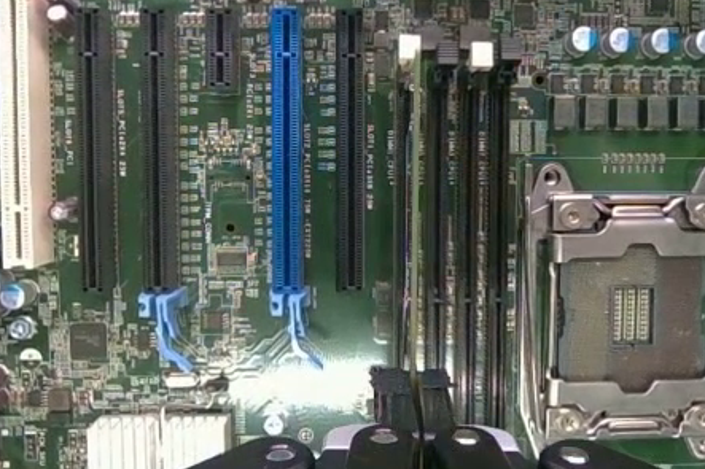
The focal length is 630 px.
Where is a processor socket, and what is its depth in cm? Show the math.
Location: (632, 325)
Opposite edges: (635, 436), (640, 195)
Size in the image = √((640 - 635)² + (436 - 195)²) = 241 px
True size ≈ 8.3 cm
Depth = focal length × true size / size in the image = 630 × 8.3 / 241 = 21.7 cm
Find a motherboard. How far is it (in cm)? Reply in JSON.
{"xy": [311, 139], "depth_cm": 20.9}
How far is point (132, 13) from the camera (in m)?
0.204
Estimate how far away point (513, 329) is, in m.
0.214
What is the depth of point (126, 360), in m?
0.210
